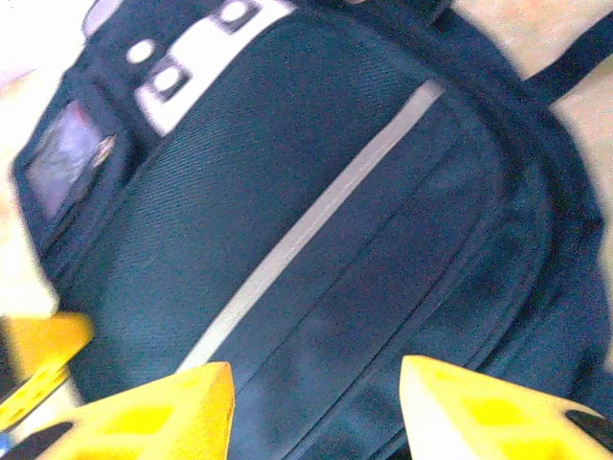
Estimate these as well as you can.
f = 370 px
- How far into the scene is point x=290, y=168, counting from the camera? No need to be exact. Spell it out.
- eighteen centimetres
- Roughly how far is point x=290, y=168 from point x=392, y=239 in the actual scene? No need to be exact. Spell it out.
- six centimetres
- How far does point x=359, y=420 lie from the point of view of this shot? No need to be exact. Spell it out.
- fifteen centimetres
